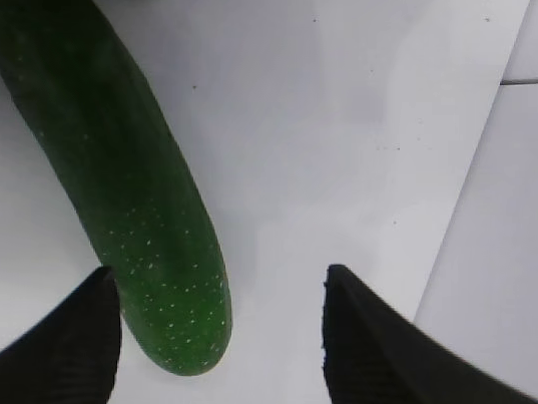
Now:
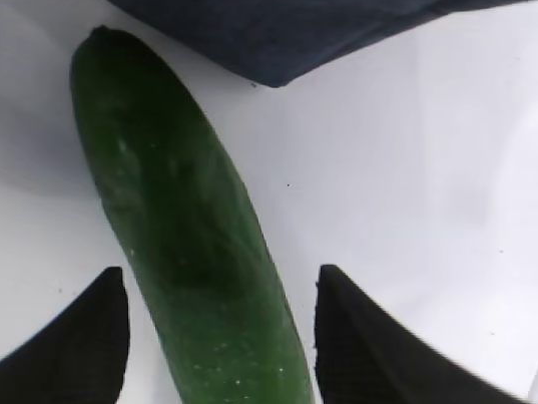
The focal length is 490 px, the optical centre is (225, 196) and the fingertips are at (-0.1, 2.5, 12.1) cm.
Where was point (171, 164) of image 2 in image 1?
[68, 51]
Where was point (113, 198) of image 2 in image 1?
[19, 86]
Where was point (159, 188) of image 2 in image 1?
[59, 73]
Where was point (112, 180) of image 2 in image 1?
[15, 68]
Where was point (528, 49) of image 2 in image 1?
out of view
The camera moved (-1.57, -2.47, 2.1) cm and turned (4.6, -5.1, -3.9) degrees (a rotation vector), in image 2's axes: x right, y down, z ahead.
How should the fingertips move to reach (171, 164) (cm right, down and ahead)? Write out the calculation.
Match in image 1: (68, 51)
Lens distortion: small
Corrected for the turn = (68, 51) rotated by (-4.6, 5.1, 3.9) degrees = (126, 87)
Shift in y = 87 - 164 = -77 px
Pixels from centre = 87 - 196 = -109 px
Depth = (focal length * move down - pixels from centre * move ahead) / shift = (490 * (-2.47) - (-109) * 2.1) / (-77) = (-1210.3 - (-228.9)) / (-77) = -981.4 / (-77) = 12.7 cm
Right of the camera = (x - centre x) * depth / focal length = (171 - 225) * 12.7 / 490 = -1.4 cm
Down from the camera = (y - centre y) * depth / focal length = (164 - 196) * 12.7 / 490 = -0.8 cm
From the fingertips = (right, down, depth) - fingertips = (-1.4, -0.8, 12.7) - (-0.1, 2.5, 12.1) = (-1.3, -3.3, 0.6) cm
If I closed now, would that point be between the fingertips? no
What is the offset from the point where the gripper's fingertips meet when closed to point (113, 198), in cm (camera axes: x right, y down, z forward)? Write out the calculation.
Match in image 1: (19, 86)
Lens distortion: small
Corrected for the turn = (19, 86) rotated by (-4.6, 5.1, 3.9) degrees = (77, 118)
Shift in y = 118 - 198 = -80 px
Pixels from centre = 118 - 196 = -78 px
Depth = (focal length * move down - pixels from centre * move ahead) / shift = (490 * (-2.47) - (-78) * 2.1) / (-80) = (-1210.3 - (-163.8)) / (-80) = -1046.5 / (-80) = 13.1 cm
Right of the camera = (x - centre x) * depth / focal length = (113 - 225) * 13.1 / 490 = -3.0 cm
Down from the camera = (y - centre y) * depth / focal length = (198 - 196) * 13.1 / 490 = 0.1 cm
From the fingertips = (right, down, depth) - fingertips = (-3.0, 0.1, 13.1) - (-0.1, 2.5, 12.1) = (-2.9, -2.4, 1.0) cm
If I closed now, would that point be between the fingertips? no
